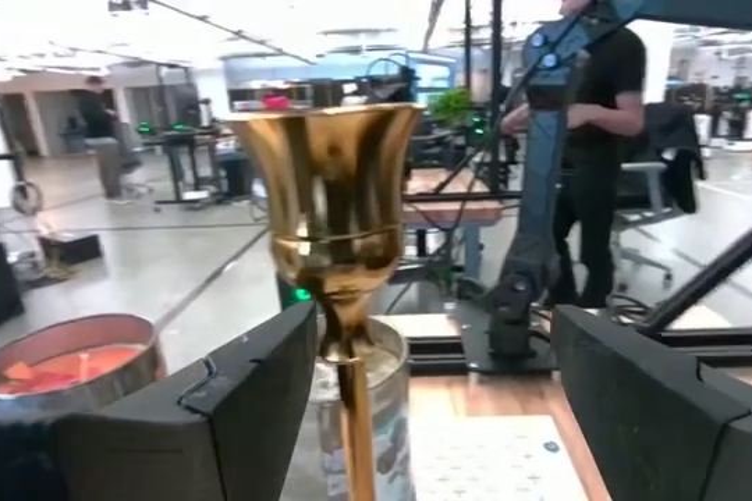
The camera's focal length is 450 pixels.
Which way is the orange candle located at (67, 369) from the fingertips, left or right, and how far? left 6.8 inches
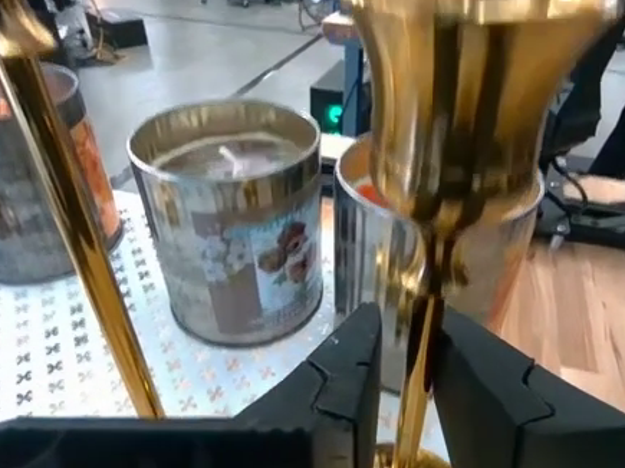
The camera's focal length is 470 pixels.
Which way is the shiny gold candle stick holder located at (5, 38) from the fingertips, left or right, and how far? left 2.4 inches
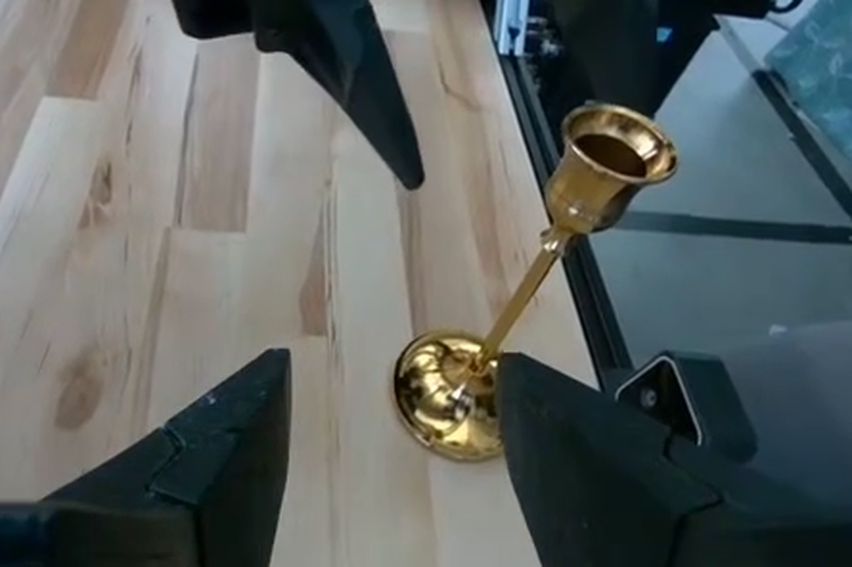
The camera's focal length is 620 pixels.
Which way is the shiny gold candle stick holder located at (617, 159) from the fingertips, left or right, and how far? right 2.7 inches
